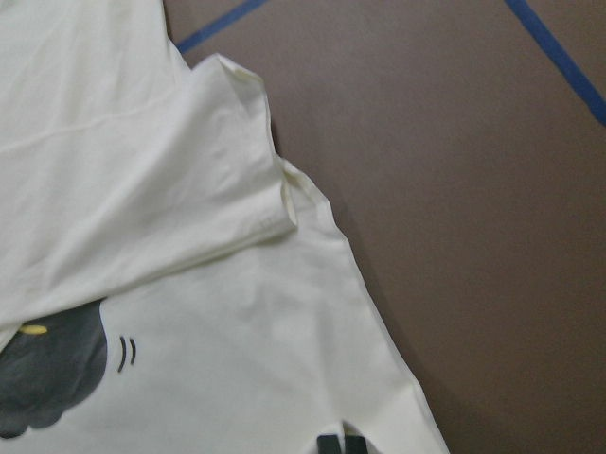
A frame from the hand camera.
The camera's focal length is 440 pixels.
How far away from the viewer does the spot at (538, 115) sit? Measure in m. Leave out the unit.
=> 0.255
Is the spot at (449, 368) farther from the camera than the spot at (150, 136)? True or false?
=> false
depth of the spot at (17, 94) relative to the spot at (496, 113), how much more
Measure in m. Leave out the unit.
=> 0.081
